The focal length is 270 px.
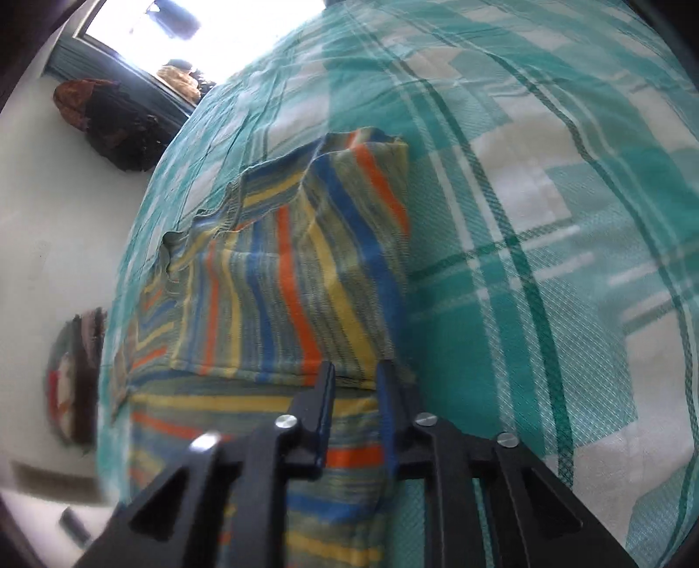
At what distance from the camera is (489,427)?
3.45 inches

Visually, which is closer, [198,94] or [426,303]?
[426,303]

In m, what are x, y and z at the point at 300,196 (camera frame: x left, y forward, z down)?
(0.036, 0.174, -0.072)

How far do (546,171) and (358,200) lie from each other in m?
0.11

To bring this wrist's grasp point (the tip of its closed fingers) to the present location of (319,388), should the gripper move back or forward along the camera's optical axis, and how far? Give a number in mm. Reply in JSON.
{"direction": "back", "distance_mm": 36}

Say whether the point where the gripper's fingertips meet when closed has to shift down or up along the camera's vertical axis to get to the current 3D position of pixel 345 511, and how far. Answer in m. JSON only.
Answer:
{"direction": "down", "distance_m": 0.059}

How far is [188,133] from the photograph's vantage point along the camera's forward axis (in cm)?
65.9

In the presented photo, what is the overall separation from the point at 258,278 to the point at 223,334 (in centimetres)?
5.1

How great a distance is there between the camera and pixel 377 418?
0.11 metres

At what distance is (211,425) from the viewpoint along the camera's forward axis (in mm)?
156

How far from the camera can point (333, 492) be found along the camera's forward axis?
0.10 meters

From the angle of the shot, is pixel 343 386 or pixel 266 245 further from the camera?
pixel 266 245

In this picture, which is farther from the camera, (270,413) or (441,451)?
(270,413)

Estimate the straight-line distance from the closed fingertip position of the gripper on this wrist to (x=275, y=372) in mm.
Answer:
46

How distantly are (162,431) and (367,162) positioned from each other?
0.29m

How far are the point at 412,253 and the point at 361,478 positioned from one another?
111 millimetres

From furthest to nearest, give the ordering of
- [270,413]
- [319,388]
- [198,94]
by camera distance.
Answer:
[198,94]
[270,413]
[319,388]

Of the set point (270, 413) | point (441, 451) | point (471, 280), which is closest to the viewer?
point (441, 451)

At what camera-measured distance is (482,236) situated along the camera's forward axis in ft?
0.39

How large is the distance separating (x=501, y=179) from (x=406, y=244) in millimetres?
67

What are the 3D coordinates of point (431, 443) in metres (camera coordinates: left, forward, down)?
(-0.022, 0.067, 0.040)

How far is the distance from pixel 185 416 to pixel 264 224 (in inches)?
6.72

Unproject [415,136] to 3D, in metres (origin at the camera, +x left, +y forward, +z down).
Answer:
(-0.043, 0.157, -0.113)

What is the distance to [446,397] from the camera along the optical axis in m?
0.10

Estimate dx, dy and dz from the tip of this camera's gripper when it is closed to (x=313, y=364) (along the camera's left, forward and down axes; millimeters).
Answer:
(21, 2, -5)

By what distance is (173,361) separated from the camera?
21.1cm

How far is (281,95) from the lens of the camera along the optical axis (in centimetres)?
30.9
